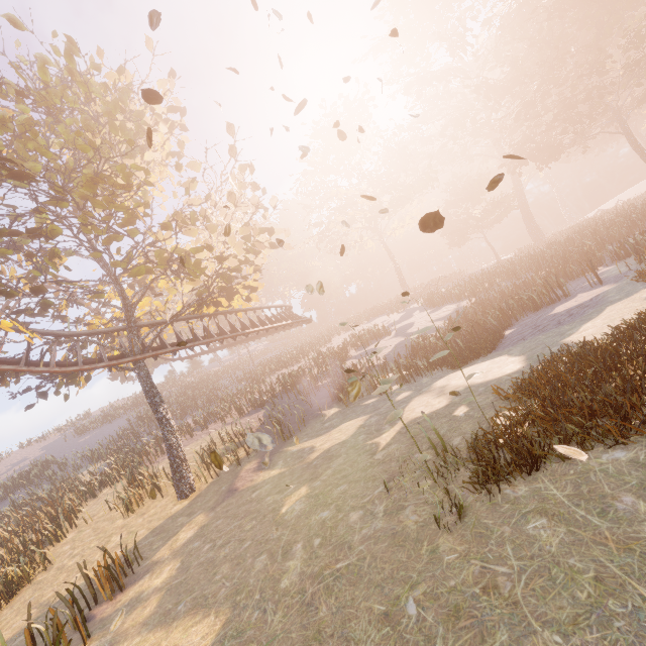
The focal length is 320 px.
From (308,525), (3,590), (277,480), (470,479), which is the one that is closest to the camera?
(470,479)

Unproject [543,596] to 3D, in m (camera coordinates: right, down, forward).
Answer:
(2.06, 2.55, 3.01)

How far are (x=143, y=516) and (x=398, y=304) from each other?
30848mm

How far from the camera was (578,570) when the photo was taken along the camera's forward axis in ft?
9.98

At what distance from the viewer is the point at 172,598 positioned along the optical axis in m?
6.69

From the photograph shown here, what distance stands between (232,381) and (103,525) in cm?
2648

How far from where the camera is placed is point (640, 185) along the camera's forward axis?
70.0 m

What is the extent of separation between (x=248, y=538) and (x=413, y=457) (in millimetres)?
4258

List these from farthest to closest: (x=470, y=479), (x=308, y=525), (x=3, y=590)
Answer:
(x=3, y=590)
(x=308, y=525)
(x=470, y=479)

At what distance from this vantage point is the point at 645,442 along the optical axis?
13.1 ft

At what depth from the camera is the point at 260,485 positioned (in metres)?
11.2

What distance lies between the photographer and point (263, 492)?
10.3 meters

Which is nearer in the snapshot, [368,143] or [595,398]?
[595,398]

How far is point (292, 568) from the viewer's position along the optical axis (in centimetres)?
541

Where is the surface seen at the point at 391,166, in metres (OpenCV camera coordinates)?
(8.27, -19.04, 39.19)

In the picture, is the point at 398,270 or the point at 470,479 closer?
the point at 470,479

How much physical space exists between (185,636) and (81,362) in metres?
12.4

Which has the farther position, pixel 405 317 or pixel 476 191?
pixel 476 191

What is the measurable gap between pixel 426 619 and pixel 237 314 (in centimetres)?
2023

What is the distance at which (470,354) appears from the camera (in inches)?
512

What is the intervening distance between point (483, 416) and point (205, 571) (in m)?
6.99

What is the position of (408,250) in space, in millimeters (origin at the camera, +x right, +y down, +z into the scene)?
(18220, -15417, 69000)

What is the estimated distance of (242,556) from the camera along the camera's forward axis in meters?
6.77
